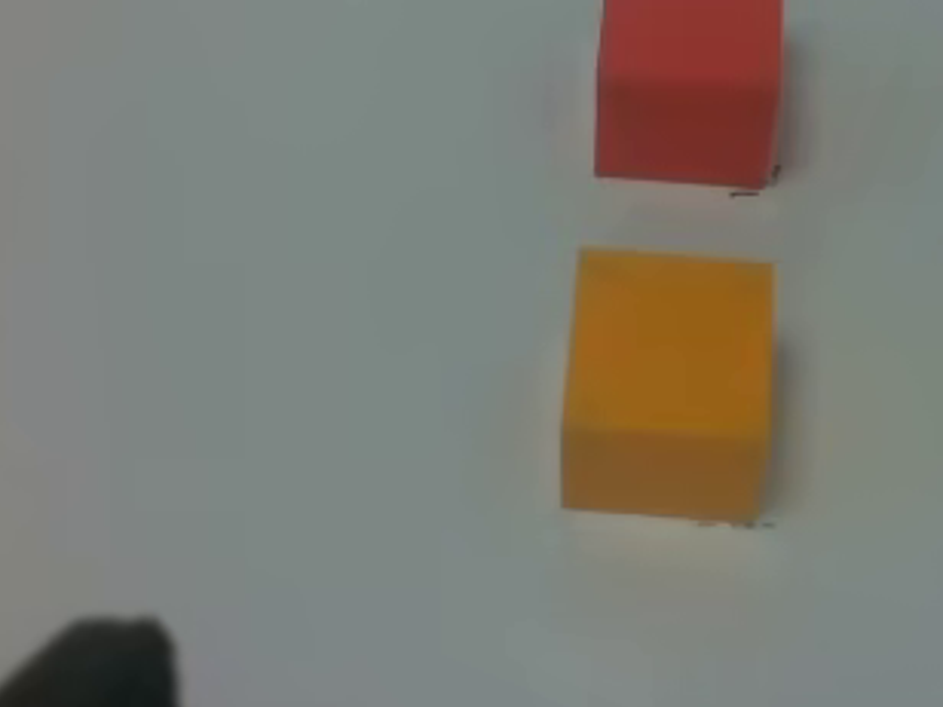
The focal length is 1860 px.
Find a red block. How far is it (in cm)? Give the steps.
Position in the image: (696, 59)
Edge pixels: (597, 58), (780, 69)
Span in pixels = sqrt((780 - 597)^2 + (69 - 58)^2) = 183 px
Real span: about 4.0 cm
Depth = focal length * real span / span in pixels = 1860 * 4.0 / 183 = 40.7 cm
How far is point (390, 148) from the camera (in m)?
0.44
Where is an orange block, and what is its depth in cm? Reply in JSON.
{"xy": [672, 374], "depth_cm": 36.7}
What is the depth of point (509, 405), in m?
0.41
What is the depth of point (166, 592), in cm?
38.0
